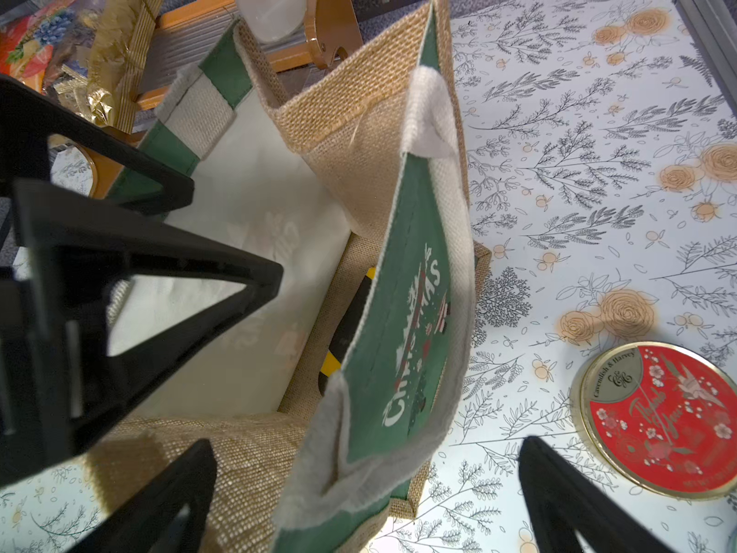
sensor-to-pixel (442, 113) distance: 13.0 centimeters
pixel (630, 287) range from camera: 29.3 centimeters
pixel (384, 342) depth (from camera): 11.5 centimeters
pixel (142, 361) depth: 9.8 centimeters
